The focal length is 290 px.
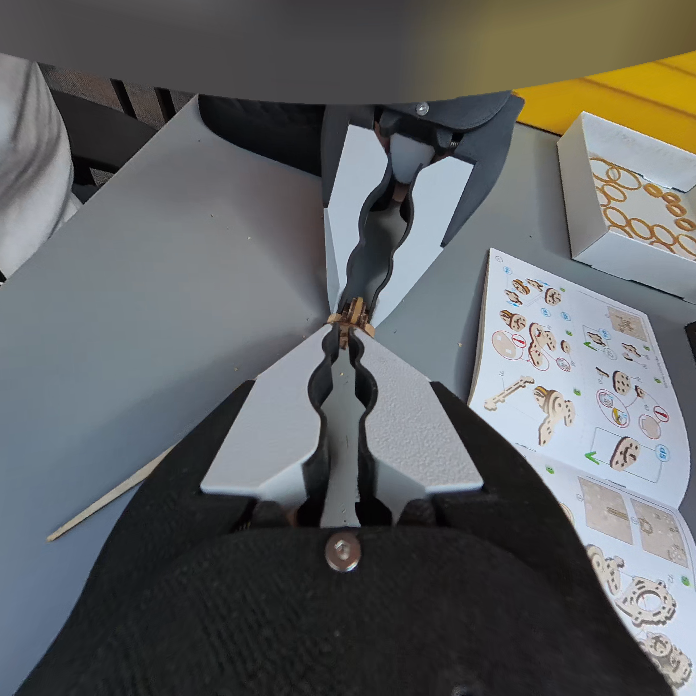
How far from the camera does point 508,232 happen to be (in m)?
0.258

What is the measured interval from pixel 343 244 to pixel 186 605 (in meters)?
0.155

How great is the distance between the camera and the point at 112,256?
0.581 feet

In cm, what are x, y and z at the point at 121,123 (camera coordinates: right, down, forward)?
(-28.0, -27.7, 36.1)

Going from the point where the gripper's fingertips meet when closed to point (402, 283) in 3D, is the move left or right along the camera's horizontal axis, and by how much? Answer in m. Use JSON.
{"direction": "right", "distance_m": 0.033}

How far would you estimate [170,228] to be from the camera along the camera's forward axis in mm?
193

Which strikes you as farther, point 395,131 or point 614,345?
point 614,345

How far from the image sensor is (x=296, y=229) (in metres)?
0.214

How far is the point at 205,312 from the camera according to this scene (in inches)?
6.85

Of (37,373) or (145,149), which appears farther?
(145,149)

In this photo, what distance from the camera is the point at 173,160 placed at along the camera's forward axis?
21.8 centimetres

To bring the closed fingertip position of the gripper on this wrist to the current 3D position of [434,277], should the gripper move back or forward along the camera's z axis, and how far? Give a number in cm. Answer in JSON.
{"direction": "forward", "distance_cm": 6.7}

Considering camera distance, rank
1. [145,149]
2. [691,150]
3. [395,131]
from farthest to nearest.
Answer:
1. [691,150]
2. [145,149]
3. [395,131]

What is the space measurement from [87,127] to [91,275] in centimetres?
32.6

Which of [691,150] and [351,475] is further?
[691,150]

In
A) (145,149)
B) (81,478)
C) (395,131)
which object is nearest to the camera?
(81,478)

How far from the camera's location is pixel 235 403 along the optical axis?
0.283 feet

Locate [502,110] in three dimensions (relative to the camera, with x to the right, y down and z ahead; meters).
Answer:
(0.073, -0.113, 0.139)

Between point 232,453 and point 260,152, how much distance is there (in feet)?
0.822

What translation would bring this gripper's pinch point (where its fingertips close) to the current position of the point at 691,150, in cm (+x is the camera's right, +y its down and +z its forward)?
(40.3, -21.8, 18.8)

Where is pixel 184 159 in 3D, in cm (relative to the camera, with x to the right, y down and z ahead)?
(-12.3, -14.2, 22.0)

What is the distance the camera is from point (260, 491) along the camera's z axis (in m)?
0.064

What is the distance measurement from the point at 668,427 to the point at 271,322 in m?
0.262

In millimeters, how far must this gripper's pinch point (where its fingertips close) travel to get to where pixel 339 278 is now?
31

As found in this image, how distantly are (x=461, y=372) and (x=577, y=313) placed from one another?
11.8 centimetres

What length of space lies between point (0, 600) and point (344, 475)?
0.139m

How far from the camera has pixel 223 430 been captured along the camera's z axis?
7.8 centimetres
